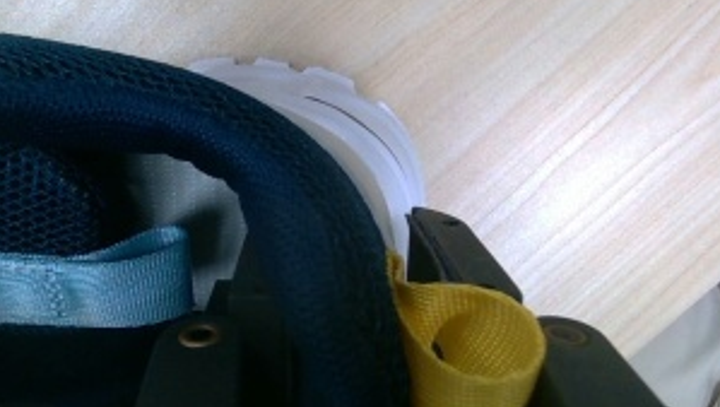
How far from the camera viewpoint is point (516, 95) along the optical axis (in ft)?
0.561

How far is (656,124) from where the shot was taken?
18.7 cm

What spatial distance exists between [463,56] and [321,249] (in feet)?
0.361

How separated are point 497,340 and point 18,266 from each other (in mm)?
78

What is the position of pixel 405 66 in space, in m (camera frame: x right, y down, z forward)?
(0.013, -0.041, 0.159)

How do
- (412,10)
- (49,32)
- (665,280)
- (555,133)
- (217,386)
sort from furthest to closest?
(665,280)
(555,133)
(412,10)
(49,32)
(217,386)

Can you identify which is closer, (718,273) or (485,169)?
(485,169)

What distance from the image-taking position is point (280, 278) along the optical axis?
0.243 ft

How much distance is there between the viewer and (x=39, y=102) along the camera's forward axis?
0.071m

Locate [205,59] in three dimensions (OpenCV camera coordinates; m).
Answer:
(-0.043, -0.040, 0.142)

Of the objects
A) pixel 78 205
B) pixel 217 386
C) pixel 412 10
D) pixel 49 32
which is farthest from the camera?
pixel 412 10

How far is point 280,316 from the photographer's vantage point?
7.6 centimetres

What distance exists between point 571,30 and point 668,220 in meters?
0.079

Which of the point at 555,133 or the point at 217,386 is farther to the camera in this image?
the point at 555,133

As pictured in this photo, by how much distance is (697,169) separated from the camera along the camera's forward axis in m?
0.196

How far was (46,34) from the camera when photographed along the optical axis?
130mm

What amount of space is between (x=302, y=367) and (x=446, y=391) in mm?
20

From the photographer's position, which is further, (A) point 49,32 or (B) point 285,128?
(A) point 49,32

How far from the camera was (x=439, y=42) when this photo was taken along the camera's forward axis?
0.160 m

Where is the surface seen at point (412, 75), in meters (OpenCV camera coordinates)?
(0.015, -0.038, 0.160)

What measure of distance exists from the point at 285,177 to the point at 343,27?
89mm

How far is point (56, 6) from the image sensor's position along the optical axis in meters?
0.129

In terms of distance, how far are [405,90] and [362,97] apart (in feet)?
0.047
